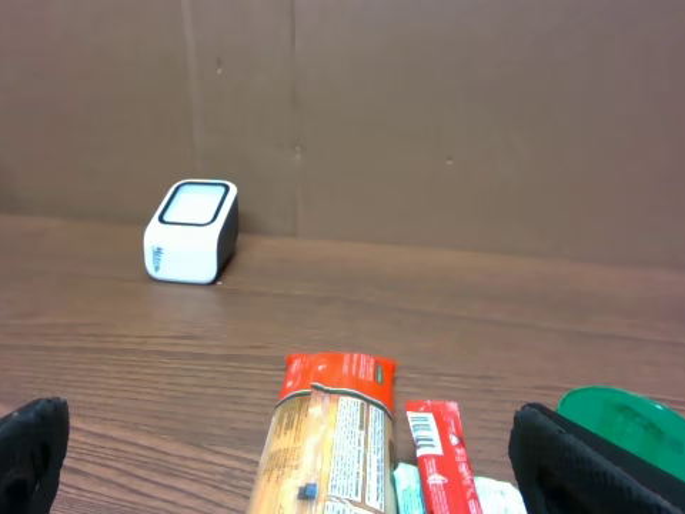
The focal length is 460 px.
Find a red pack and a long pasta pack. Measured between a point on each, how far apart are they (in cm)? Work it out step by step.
Red pack: pixel (448, 487), depth ≈ 24.2 cm
Long pasta pack: pixel (326, 470), depth ≈ 25.8 cm
Difference across the image ≈ 6.3 cm
Depth difference = 25.8 - 24.2 = 1.6 cm
Total distance = √(difference across the image² + depth difference²) = √(6.3² + 1.6²) = 6.5 cm
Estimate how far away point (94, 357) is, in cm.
41.3
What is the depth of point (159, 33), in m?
0.594
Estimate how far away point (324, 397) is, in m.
0.307
